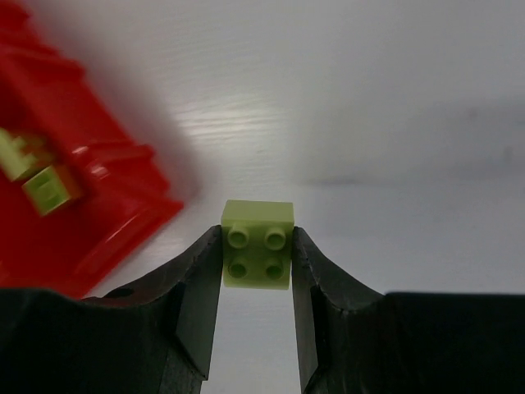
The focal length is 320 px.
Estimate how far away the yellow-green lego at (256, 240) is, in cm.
14.9
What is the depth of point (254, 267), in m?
0.15
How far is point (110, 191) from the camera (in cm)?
27.9
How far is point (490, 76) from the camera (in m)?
0.21
